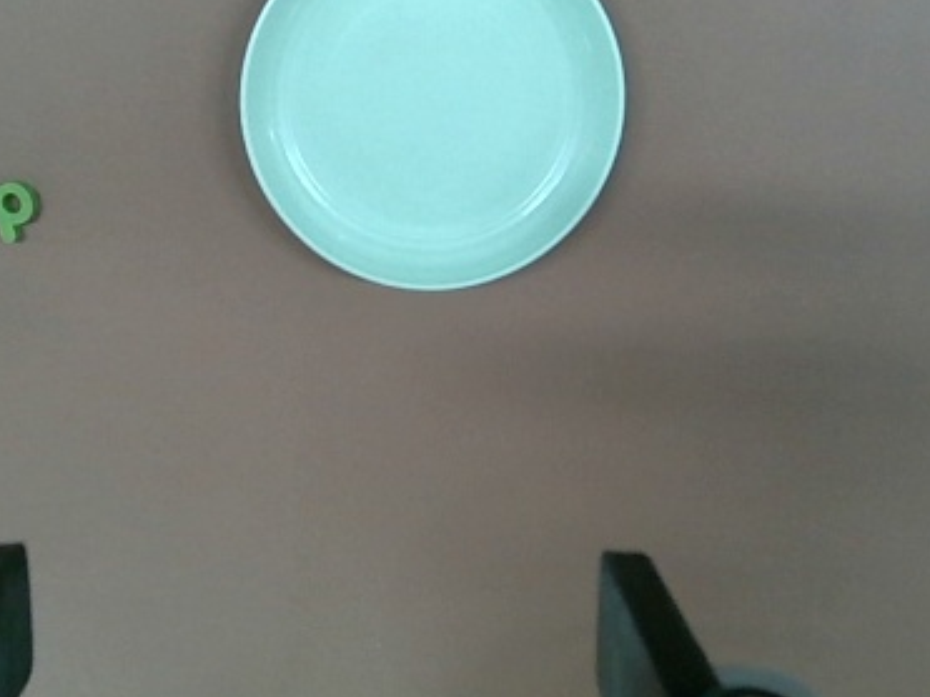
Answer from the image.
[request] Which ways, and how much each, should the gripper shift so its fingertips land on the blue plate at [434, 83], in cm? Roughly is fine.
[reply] 4 cm to the right, 9 cm up, 37 cm forward
